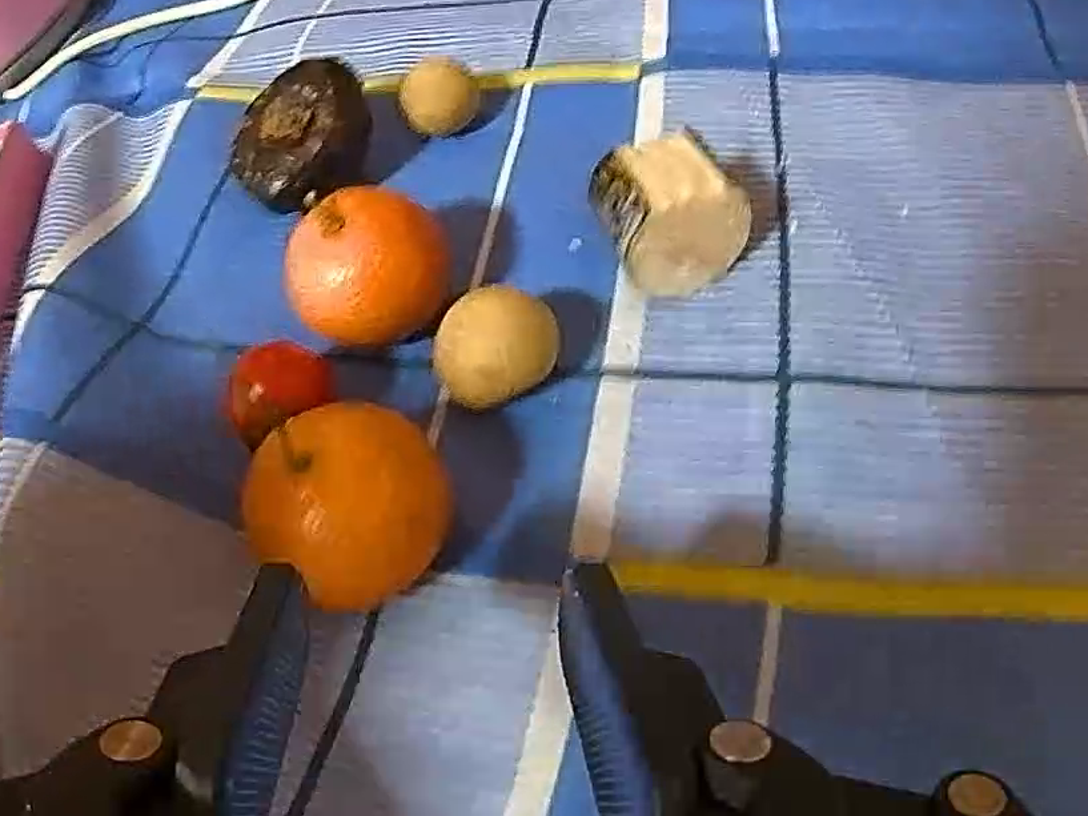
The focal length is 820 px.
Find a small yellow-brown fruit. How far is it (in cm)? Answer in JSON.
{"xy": [498, 341], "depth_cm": 16.9}
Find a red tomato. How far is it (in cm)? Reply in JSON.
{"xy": [276, 382], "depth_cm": 17.8}
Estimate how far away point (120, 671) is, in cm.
16.4
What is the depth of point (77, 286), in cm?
22.7
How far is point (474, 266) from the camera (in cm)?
20.8
